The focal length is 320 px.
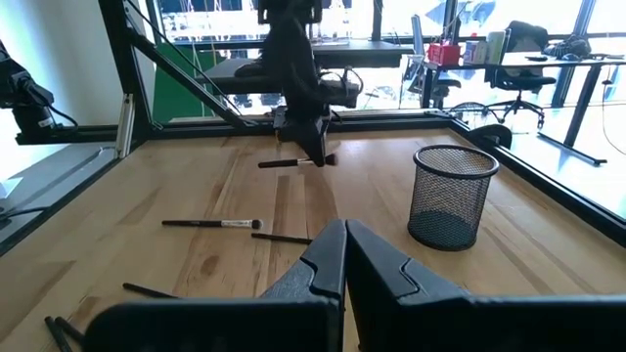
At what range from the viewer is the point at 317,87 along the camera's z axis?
44.1 centimetres

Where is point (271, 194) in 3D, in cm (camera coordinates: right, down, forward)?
(-7.3, 2.6, 49.3)

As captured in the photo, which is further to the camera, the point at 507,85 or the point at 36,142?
the point at 507,85

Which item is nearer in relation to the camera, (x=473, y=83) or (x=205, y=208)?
(x=205, y=208)

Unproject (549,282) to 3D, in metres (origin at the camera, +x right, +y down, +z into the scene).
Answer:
(0.231, 0.105, 0.316)

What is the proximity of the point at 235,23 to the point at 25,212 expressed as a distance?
345.9 cm

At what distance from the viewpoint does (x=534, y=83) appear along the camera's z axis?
3.181 m

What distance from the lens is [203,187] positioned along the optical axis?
1.699 feet

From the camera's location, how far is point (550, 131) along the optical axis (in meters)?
3.257

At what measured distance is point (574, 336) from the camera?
1.44 inches

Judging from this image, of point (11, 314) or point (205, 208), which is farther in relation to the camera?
point (205, 208)

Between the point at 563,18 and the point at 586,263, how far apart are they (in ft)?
14.546

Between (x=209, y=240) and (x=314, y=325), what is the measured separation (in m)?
0.384

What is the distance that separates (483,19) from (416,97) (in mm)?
1474

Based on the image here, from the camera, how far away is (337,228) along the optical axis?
9.7 centimetres

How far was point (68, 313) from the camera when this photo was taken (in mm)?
292

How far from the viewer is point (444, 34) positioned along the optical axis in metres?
3.461

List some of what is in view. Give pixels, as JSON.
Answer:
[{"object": "black mesh cup", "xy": [453, 196]}]
